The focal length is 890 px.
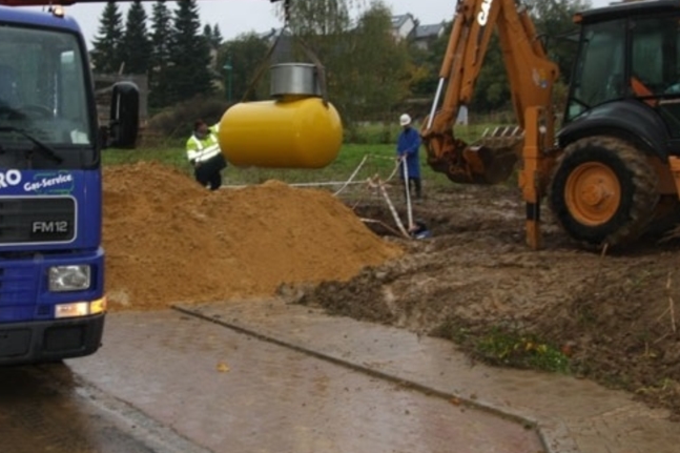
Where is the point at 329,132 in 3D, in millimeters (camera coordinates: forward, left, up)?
(9540, 115, 1008)

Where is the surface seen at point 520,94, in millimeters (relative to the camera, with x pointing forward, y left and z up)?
(12072, -2422, 1784)

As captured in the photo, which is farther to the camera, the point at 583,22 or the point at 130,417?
the point at 583,22

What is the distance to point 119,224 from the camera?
1084cm

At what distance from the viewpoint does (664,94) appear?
402 inches

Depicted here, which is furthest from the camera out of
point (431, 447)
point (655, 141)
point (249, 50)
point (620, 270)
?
point (249, 50)

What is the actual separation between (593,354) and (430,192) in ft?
46.1

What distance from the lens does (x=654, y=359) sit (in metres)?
6.70

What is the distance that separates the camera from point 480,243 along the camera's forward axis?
12.1 metres

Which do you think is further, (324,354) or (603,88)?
(603,88)

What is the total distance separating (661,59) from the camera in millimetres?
10288

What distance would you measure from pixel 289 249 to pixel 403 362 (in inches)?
167

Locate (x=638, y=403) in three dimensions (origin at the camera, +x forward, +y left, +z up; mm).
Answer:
(6164, -1998, -1183)

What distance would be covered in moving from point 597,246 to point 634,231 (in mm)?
535

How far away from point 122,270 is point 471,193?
11.8m

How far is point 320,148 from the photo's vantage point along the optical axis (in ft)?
31.3

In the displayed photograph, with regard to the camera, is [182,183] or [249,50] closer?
[182,183]

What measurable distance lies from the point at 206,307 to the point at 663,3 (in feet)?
20.0

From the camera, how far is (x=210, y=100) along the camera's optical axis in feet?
170

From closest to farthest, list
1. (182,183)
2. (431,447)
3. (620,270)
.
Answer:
(431,447) → (620,270) → (182,183)

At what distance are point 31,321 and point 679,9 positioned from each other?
7798 mm

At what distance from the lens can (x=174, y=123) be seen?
1778 inches

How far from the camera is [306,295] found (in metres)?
10.2
